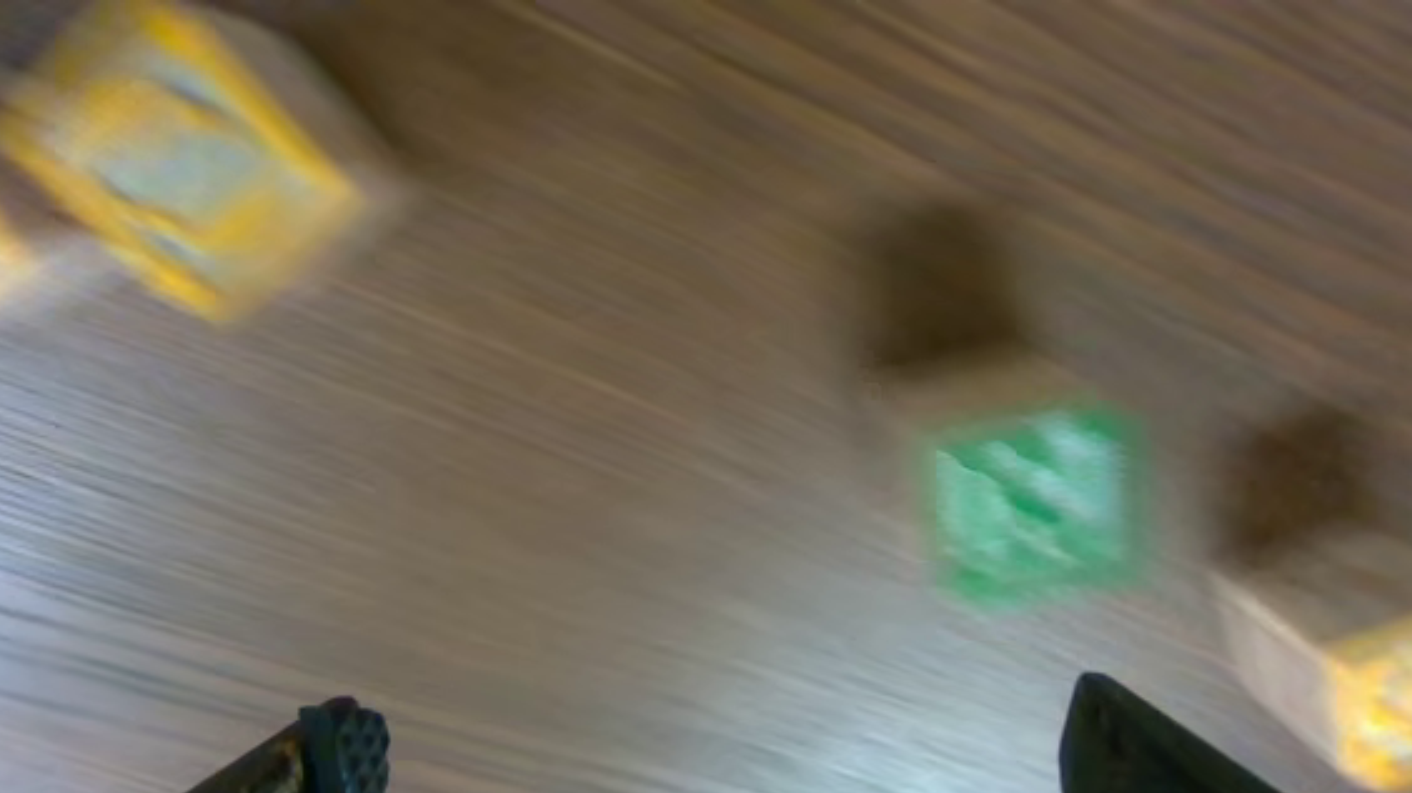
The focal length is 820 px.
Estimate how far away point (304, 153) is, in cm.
11.0
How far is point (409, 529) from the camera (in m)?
0.160
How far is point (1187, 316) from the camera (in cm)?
14.9
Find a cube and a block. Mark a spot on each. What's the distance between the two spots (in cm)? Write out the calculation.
Cube: pixel (1022, 449), depth: about 13.0 cm
Block: pixel (1360, 624), depth: about 14.3 cm
Offset in the image plane: about 7.3 cm
Depth offset = 14.3 - 13.0 = 1.3 cm
Total distance = sqrt(offset in the image plane^2 + depth offset^2) = sqrt(7.3^2 + 1.3^2) = 7.4 cm
